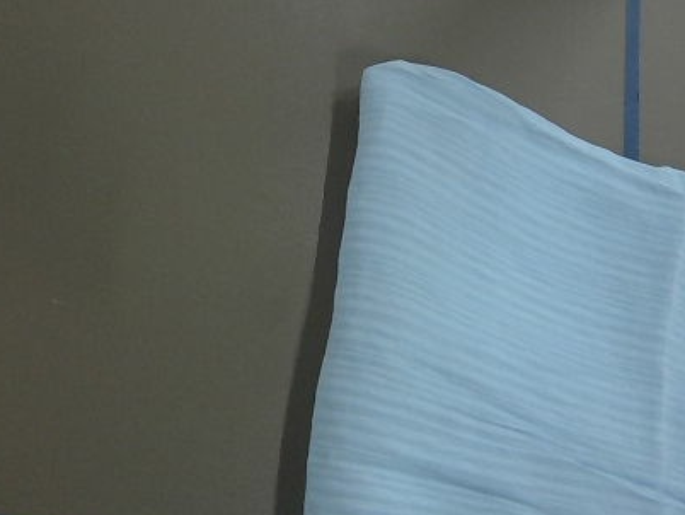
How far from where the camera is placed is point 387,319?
309mm

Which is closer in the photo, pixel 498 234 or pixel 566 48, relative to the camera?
pixel 498 234

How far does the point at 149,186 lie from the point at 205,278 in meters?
0.039

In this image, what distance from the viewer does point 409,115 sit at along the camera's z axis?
33.0 cm

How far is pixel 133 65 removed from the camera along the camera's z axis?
11.50 inches

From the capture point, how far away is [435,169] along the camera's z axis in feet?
1.093

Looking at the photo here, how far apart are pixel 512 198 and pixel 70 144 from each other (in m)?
0.189

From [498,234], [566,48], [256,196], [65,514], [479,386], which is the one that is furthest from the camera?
[566,48]

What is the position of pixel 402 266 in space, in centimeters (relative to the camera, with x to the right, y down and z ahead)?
(2.4, 0.4, 31.7)

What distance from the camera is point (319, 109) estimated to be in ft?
1.063

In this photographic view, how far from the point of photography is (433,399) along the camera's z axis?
0.314 meters

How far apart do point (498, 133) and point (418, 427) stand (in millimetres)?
135

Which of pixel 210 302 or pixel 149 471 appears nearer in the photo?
pixel 149 471

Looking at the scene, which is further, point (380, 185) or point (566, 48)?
point (566, 48)

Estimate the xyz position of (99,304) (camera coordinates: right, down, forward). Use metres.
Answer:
(-0.083, 0.016, 0.270)

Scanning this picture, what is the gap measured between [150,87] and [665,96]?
0.274m

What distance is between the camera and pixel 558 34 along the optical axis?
39.3 centimetres

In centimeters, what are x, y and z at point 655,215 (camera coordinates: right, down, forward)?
(15.3, -2.1, 38.9)

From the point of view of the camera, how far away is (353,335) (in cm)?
30.2

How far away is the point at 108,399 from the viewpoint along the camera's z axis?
0.872 feet

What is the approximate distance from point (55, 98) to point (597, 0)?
282 mm

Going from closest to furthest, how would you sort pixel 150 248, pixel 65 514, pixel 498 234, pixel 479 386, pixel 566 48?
pixel 65 514, pixel 150 248, pixel 479 386, pixel 498 234, pixel 566 48

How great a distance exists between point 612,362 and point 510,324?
5.7 cm
